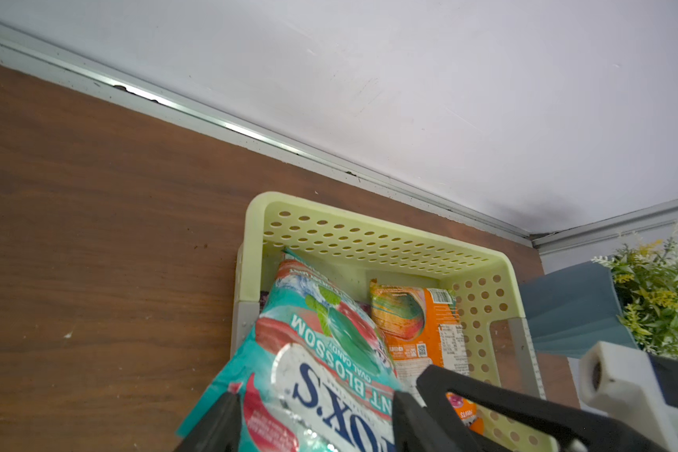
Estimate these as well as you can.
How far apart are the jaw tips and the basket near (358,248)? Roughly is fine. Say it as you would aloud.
Seventeen centimetres

